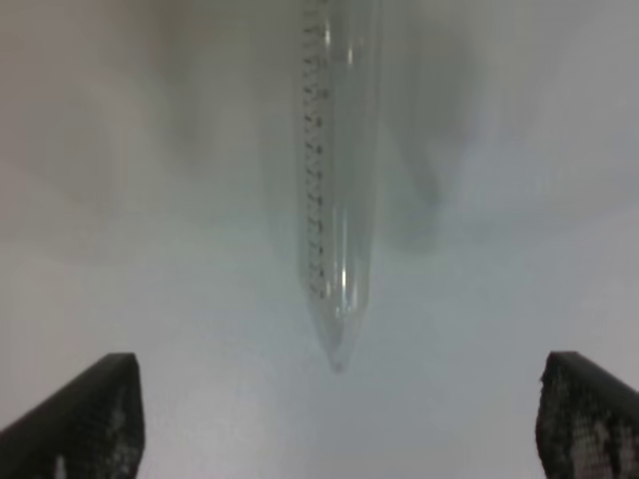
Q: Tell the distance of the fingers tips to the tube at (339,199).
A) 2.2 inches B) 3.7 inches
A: A) 2.2 inches
